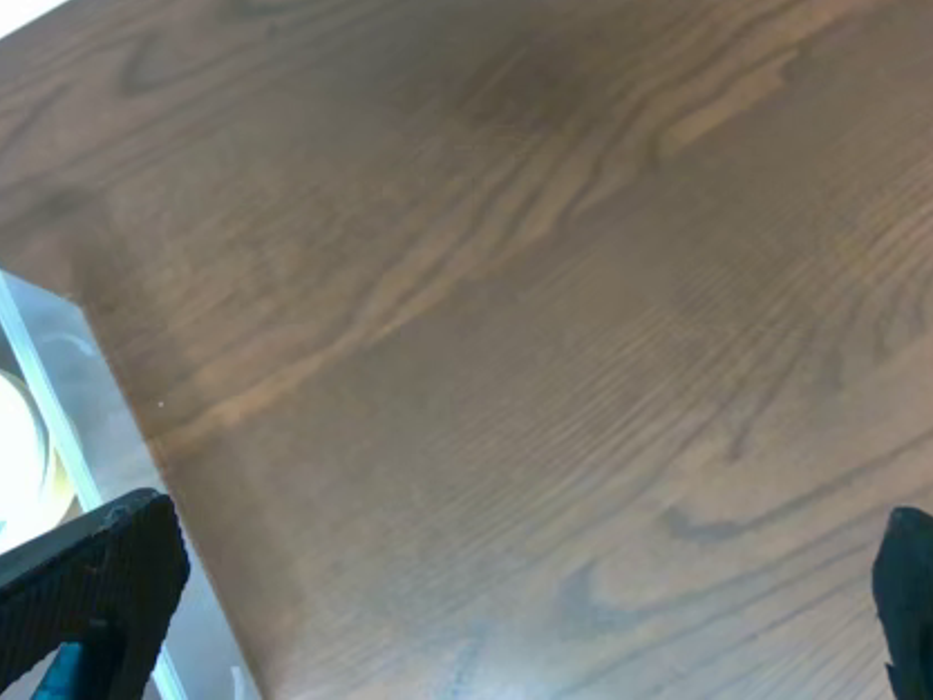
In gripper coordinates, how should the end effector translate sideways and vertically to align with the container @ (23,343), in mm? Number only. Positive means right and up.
(-258, -106)
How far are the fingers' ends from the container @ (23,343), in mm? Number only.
378
